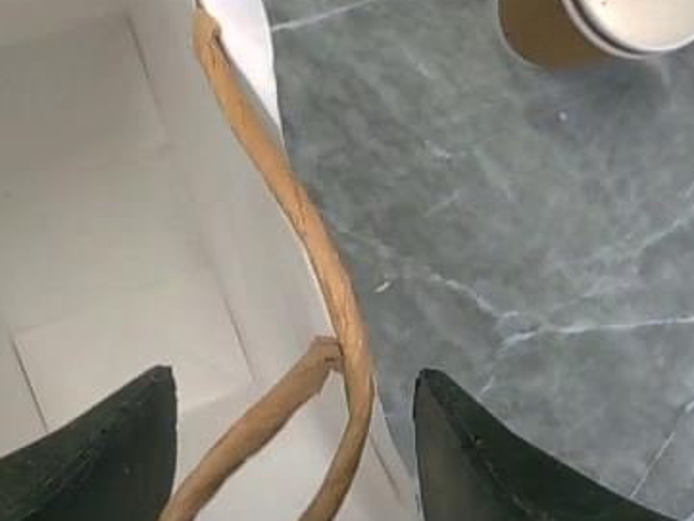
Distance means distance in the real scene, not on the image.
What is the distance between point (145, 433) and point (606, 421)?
0.423m

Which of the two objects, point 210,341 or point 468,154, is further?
point 468,154

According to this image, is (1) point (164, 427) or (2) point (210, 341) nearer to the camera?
(1) point (164, 427)

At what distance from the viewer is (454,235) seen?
452mm

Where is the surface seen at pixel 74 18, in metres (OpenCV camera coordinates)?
(-0.137, -0.121, 0.377)

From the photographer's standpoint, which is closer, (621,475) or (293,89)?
(293,89)

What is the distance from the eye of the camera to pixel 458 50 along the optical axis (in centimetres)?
44.9

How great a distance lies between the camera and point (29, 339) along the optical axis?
38.7 cm

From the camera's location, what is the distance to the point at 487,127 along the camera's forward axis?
1.493 feet

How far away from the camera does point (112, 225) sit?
0.397 m

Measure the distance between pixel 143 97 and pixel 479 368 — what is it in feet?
0.816

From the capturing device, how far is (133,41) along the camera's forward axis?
397 millimetres

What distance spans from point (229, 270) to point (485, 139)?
6.77 inches

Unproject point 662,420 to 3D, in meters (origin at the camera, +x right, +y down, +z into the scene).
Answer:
(0.206, 0.105, 0.497)

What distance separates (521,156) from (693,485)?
0.252m

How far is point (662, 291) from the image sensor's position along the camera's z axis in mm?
493

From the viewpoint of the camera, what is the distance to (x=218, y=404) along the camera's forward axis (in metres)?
0.415
